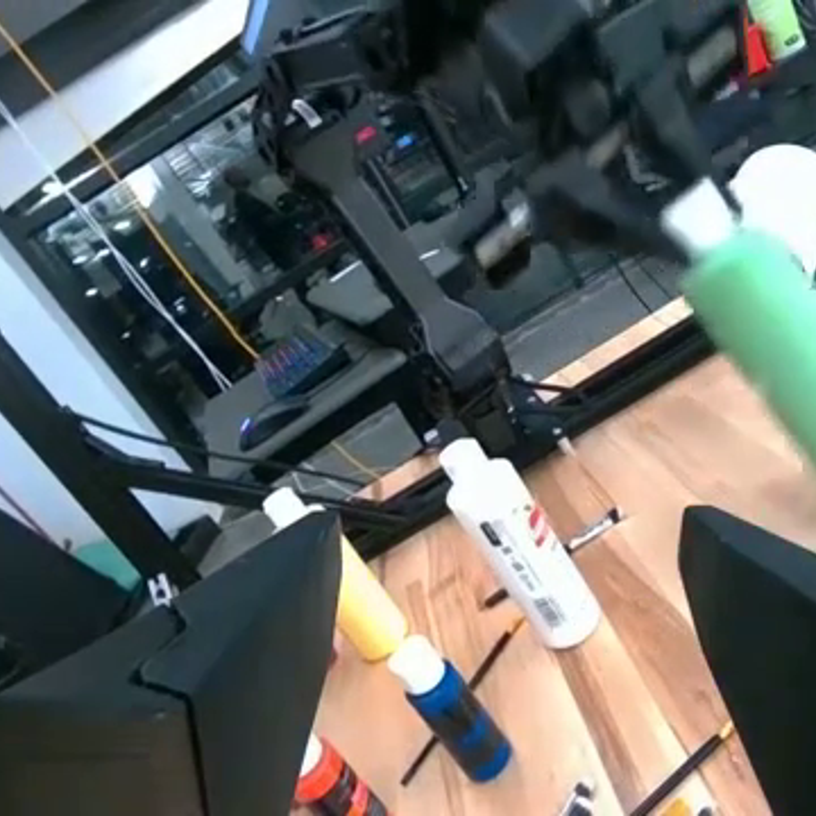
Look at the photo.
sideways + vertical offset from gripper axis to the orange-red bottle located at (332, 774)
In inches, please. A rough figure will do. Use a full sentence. Pointing the fingers straight at the orange-red bottle located at (332, 774) calls for a shift of 3 inches left and 12 inches down.
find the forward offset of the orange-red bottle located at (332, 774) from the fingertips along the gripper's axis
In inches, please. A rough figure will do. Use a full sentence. Counting only the direction the gripper points, the orange-red bottle located at (332, 774) is ahead of the jaw tips by 9 inches.
